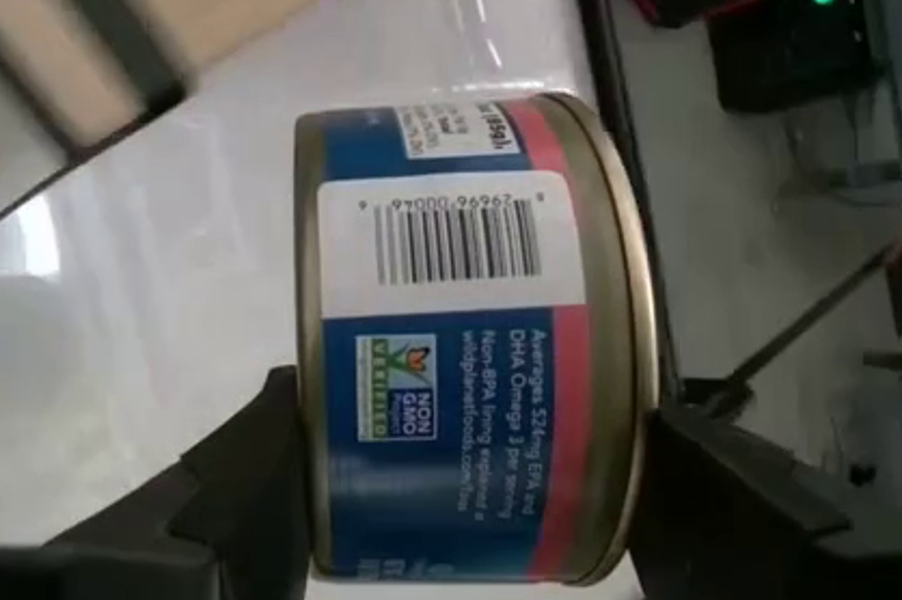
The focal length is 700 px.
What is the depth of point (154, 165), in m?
0.305
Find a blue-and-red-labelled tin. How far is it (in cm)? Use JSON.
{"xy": [477, 329], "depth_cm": 8.7}
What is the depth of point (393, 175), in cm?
9.4
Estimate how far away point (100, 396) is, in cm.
28.0
